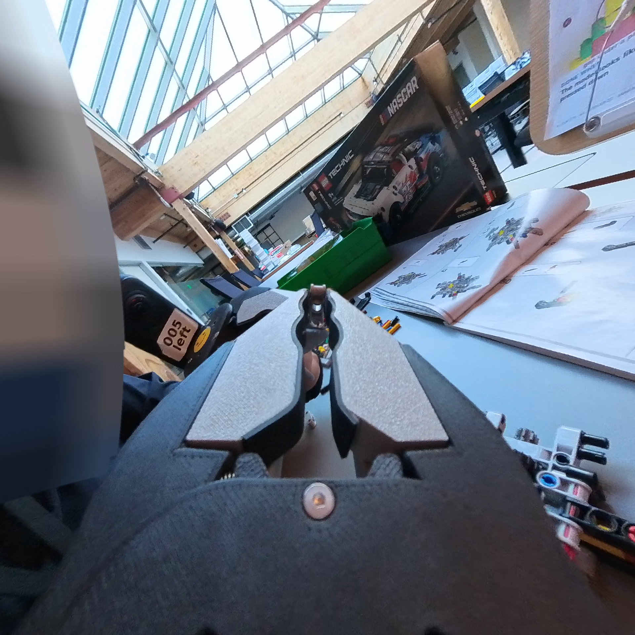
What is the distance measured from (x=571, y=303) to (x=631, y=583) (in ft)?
0.537

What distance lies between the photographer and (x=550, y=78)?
0.293 meters

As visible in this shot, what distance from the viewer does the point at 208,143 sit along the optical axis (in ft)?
16.139

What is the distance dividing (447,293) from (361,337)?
238 mm

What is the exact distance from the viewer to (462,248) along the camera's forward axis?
0.380 m

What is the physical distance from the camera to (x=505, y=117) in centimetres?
190.6

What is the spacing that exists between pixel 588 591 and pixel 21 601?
0.300 meters

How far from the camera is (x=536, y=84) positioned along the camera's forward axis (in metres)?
0.308

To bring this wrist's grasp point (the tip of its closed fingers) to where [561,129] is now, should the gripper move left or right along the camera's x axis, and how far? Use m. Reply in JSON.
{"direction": "right", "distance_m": 0.265}

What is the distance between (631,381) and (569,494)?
84 mm

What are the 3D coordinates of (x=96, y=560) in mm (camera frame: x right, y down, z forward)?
(-37, 41, 45)

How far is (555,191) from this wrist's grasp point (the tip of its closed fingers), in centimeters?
31.0

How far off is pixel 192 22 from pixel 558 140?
23.609 feet

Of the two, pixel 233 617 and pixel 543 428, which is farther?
pixel 543 428

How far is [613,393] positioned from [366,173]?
59.2cm

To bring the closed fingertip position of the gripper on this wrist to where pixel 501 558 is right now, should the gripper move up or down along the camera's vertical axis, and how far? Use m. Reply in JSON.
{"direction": "down", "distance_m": 0.053}

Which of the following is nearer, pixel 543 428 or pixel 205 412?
pixel 205 412

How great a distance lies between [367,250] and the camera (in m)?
0.580

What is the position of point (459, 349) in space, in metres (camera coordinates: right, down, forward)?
(0.126, 0.029, 0.237)

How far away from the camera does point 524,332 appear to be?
20.1 cm

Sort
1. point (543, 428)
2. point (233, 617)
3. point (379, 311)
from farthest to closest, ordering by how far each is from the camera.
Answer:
1. point (379, 311)
2. point (543, 428)
3. point (233, 617)

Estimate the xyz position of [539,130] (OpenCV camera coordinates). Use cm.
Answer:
(26.1, -22.0, 31.3)

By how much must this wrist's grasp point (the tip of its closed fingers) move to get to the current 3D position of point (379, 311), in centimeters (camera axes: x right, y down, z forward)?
(9.7, 0.4, 26.3)

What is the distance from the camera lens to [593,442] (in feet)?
0.394

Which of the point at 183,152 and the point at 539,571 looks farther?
the point at 183,152

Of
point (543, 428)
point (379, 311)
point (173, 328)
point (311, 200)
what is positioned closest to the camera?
point (543, 428)

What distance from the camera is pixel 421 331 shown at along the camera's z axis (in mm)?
298
